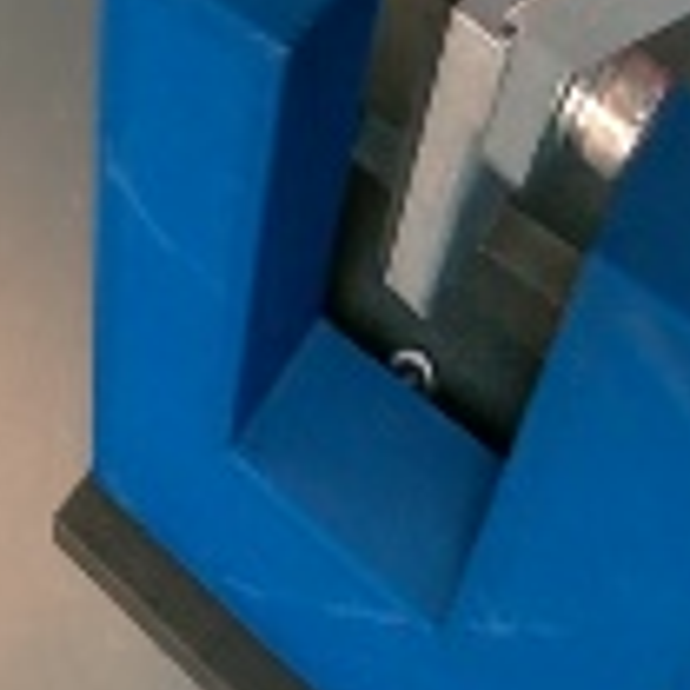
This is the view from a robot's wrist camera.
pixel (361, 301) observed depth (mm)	217
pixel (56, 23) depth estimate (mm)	241
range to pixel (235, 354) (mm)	171
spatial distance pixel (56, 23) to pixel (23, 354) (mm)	62
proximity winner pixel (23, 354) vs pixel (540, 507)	pixel (540, 507)
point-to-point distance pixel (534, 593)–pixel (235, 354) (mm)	53
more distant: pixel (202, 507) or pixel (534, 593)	pixel (202, 507)
